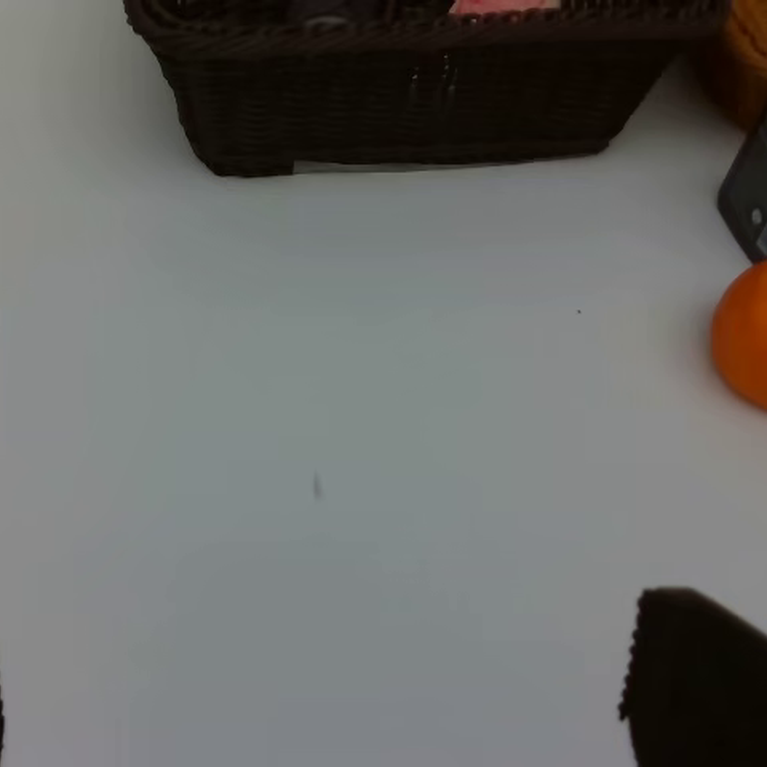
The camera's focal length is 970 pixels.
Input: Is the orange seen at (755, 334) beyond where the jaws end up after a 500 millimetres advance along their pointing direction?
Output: No
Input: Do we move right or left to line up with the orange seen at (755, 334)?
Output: The answer is right.
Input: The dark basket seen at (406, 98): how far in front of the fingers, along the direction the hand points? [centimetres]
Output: The dark basket seen at (406, 98) is 41.6 centimetres ahead.
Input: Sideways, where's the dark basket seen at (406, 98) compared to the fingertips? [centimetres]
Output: About 6.1 centimetres to the right.
